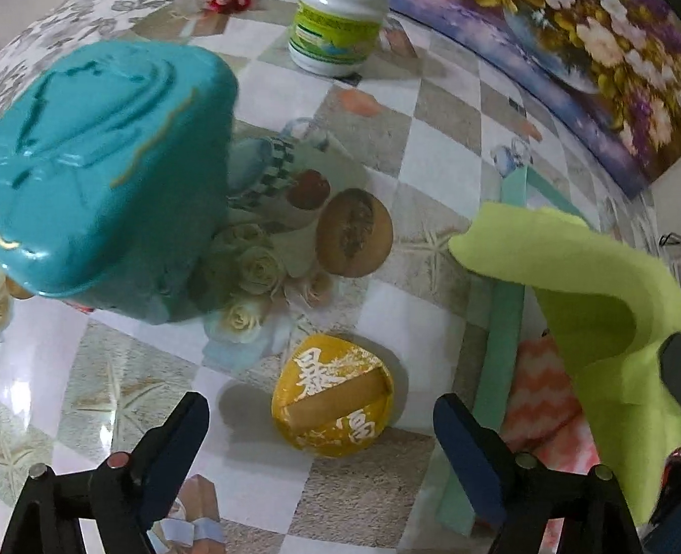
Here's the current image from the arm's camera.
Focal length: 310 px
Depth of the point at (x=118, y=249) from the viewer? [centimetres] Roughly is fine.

Roughly 5 cm.

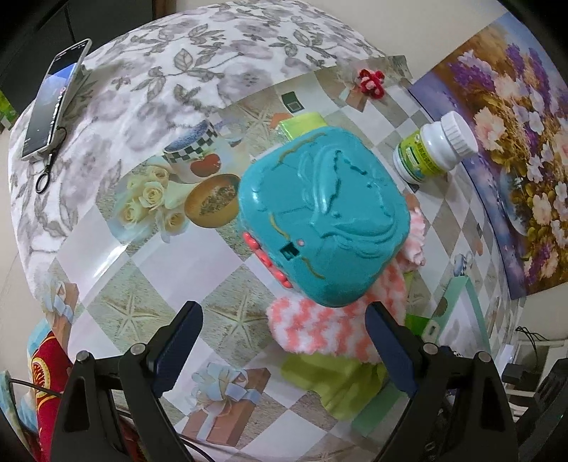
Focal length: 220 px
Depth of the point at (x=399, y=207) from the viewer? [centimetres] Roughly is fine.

Roughly 11 cm.

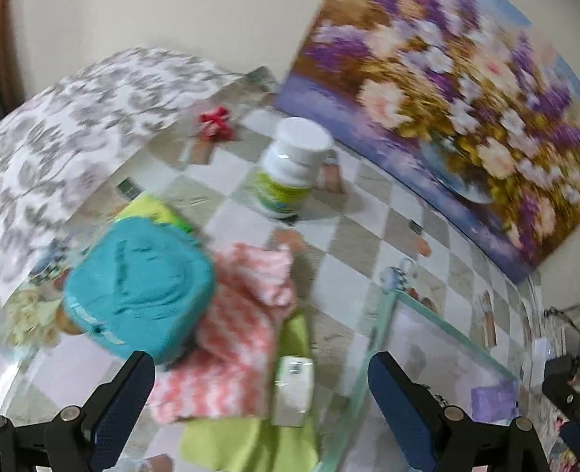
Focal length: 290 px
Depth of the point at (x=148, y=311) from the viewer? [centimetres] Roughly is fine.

Roughly 13 cm.

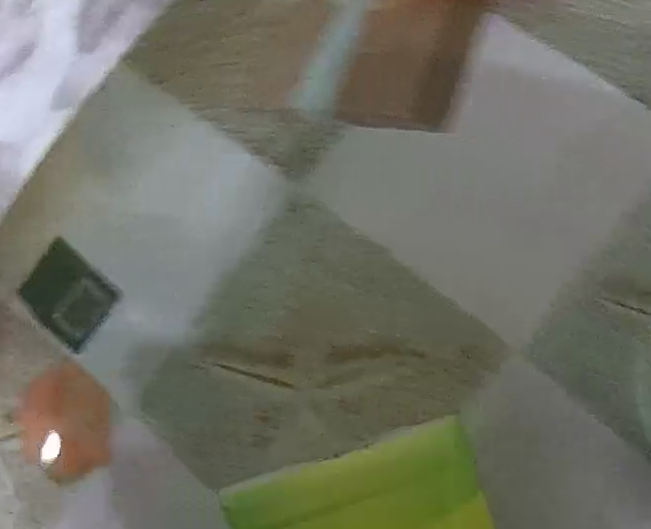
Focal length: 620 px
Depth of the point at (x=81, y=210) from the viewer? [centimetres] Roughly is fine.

Roughly 14 cm.

